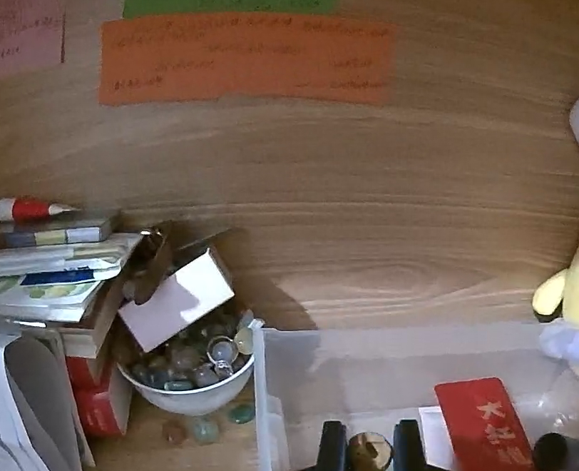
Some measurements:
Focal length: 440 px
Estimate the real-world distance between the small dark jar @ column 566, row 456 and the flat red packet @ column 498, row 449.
4.9 centimetres
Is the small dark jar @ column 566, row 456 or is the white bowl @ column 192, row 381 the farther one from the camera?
The white bowl
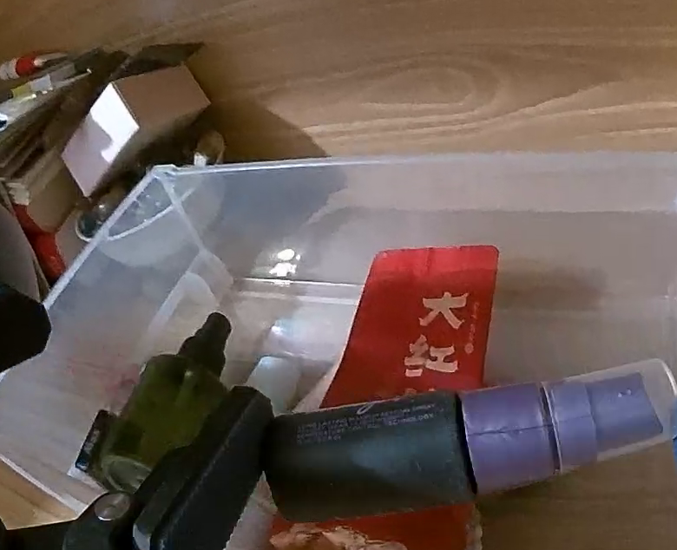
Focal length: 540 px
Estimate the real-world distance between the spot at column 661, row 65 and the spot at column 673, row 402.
21.0 centimetres
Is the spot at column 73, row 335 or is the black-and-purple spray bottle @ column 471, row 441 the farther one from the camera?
The spot at column 73, row 335
